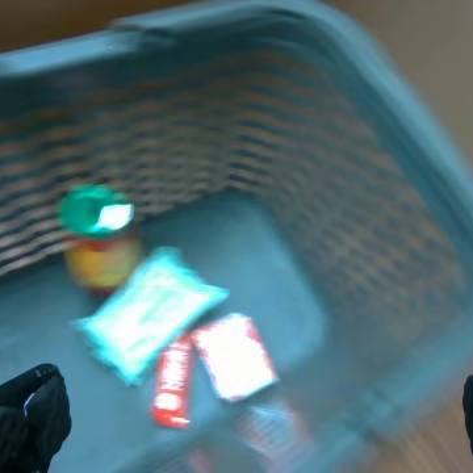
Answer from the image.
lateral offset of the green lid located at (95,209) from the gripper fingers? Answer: Left by 13.5 cm.
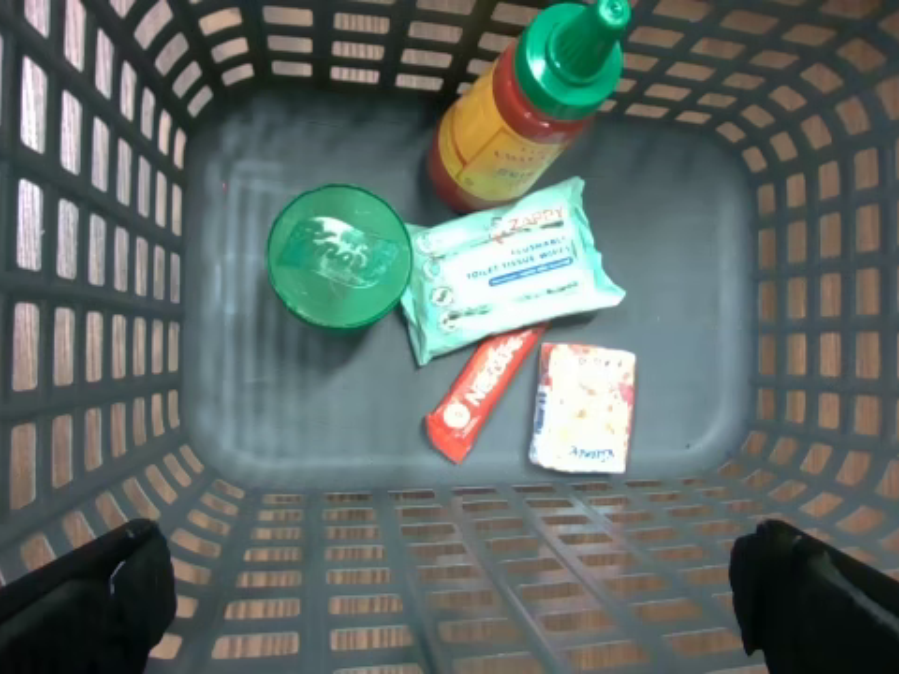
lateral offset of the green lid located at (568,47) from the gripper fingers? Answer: Right by 3.7 cm.
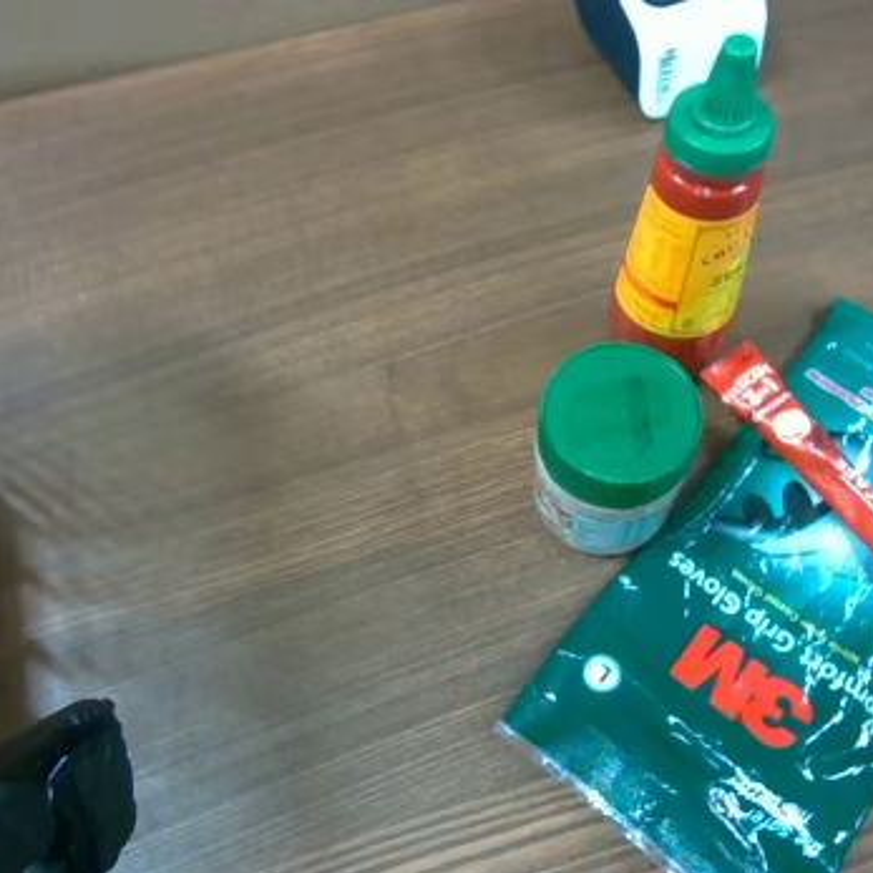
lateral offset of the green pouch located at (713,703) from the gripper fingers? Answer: Right by 8.0 cm.
